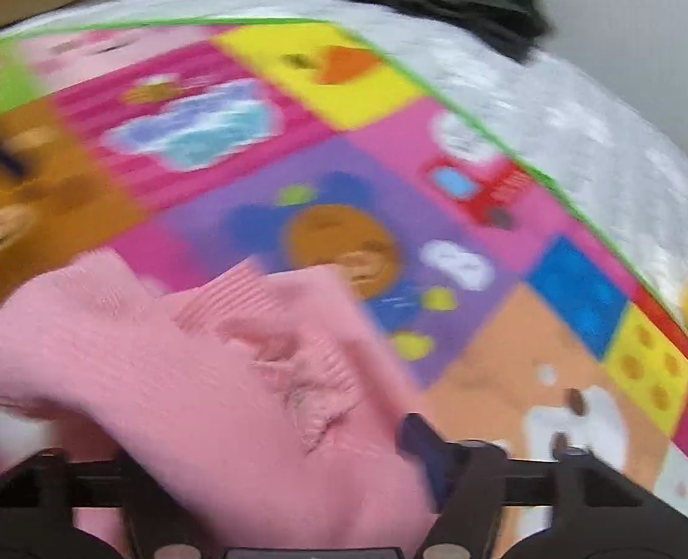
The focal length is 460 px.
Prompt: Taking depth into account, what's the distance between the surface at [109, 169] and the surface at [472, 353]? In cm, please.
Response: about 29.0 centimetres

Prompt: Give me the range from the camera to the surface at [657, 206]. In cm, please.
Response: about 57.8 centimetres

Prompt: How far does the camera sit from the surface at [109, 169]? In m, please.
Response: about 0.299 metres

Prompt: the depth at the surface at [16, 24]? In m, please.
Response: about 0.396 metres

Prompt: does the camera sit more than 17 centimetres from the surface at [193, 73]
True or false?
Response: true

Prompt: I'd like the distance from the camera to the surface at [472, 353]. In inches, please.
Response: about 11.6 inches

